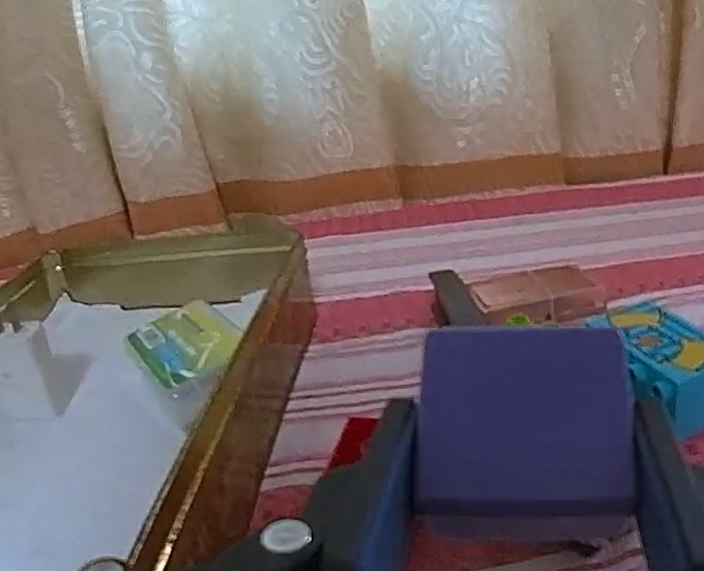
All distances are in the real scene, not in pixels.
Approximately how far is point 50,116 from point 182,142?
12.9 centimetres

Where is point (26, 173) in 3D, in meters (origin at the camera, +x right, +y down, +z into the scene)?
(-0.304, -0.094, 0.518)

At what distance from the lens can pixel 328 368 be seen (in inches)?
12.76

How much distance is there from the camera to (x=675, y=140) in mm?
538

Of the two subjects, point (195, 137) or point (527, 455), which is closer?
point (527, 455)

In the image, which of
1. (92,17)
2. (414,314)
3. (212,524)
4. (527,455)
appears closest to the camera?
(527,455)

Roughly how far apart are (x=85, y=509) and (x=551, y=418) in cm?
21.1

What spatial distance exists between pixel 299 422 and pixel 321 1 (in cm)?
33.3

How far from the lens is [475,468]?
0.337ft

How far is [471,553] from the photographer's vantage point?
19.7cm

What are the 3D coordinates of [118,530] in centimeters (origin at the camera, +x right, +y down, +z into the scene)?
(-9.6, 9.4, 22.5)

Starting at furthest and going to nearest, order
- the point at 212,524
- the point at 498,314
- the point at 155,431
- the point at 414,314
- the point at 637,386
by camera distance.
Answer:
1. the point at 414,314
2. the point at 498,314
3. the point at 155,431
4. the point at 637,386
5. the point at 212,524

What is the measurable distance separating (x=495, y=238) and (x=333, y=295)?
0.14 metres

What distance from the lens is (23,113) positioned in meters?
0.49

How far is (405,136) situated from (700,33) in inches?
11.41

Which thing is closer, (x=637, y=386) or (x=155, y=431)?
(x=637, y=386)

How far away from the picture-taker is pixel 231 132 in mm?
541

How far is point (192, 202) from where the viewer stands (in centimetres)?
54.1

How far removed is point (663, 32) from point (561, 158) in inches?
6.13

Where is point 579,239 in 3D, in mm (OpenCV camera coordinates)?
(163, -33, 434)

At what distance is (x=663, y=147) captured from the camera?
21.63 inches

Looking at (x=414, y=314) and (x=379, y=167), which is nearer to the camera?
(x=414, y=314)

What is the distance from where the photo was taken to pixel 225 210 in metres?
0.56
